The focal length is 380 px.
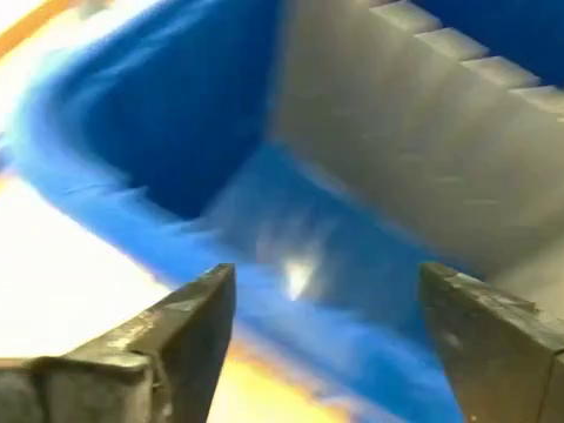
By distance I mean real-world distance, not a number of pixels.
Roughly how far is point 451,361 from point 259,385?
9.32 inches

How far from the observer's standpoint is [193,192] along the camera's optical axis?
1.076 ft

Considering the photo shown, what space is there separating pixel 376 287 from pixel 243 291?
226 millimetres

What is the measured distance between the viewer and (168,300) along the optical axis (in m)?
0.081

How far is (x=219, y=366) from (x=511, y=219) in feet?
0.918

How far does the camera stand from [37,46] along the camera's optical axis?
41.9cm

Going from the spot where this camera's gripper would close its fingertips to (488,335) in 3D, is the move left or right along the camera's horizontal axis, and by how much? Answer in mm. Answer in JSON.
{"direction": "right", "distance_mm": 27}

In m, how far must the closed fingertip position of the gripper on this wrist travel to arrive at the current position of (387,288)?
0.255

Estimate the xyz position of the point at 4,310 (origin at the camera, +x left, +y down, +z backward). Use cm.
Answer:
(21.6, 7.7, -30.1)

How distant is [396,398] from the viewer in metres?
0.135

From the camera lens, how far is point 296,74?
0.336m

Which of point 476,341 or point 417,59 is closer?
point 476,341

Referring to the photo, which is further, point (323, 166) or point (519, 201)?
point (323, 166)

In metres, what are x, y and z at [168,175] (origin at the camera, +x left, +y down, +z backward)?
(0.083, -0.026, -0.284)

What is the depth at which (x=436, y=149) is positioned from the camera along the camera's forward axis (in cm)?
29.6

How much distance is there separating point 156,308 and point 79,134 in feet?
0.490

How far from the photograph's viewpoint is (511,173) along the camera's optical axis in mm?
267

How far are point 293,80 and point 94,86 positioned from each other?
190 mm

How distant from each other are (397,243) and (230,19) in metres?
0.245

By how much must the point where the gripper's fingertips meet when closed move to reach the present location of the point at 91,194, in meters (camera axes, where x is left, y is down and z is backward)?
(0.093, -0.027, -0.050)

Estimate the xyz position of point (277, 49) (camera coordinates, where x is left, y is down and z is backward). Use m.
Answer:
(0.003, -0.137, -0.325)

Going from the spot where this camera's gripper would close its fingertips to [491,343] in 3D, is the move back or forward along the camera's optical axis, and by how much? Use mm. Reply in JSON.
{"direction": "back", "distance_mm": 37}

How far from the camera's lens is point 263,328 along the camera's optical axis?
143 mm

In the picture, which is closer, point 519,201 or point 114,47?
point 114,47

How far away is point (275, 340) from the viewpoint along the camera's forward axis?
142 mm

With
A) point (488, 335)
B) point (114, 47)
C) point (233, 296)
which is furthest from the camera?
point (114, 47)

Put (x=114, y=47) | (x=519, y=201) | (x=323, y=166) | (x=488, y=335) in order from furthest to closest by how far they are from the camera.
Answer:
(x=323, y=166) > (x=519, y=201) > (x=114, y=47) > (x=488, y=335)
